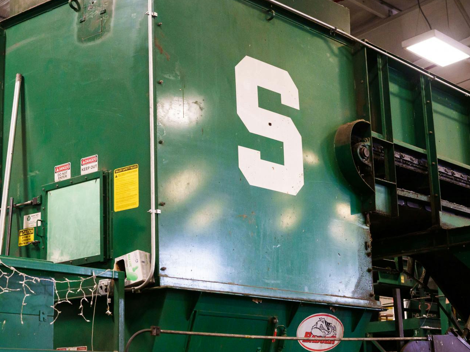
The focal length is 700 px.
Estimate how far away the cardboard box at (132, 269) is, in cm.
422.7
